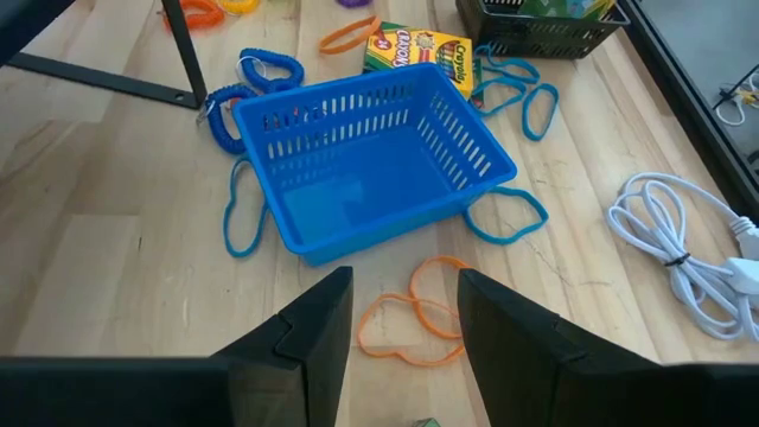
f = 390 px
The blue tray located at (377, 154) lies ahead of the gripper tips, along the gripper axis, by 20.7 cm.
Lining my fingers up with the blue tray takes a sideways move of 1.0 cm to the left.
